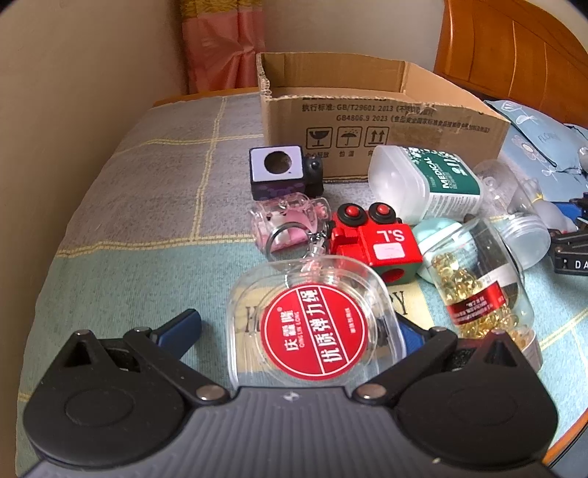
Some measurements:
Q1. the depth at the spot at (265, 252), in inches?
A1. 6.5 in

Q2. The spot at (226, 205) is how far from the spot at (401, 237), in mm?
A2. 133 mm

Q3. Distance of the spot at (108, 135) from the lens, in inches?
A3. 13.4 in

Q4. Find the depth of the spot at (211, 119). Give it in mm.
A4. 316 mm

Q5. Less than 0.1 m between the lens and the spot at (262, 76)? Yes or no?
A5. No

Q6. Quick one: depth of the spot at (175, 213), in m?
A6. 0.205 m

